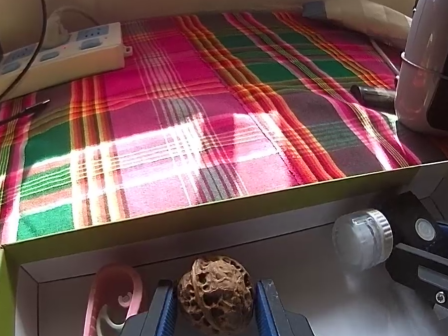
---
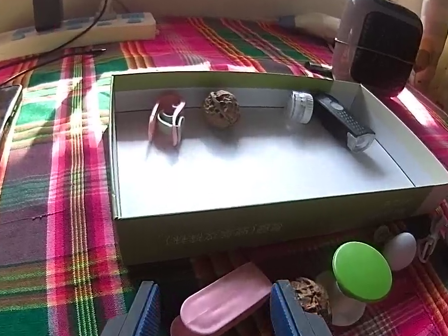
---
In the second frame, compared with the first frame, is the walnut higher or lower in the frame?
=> Higher
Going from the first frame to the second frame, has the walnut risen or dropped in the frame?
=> Risen
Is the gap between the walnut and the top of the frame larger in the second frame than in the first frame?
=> No
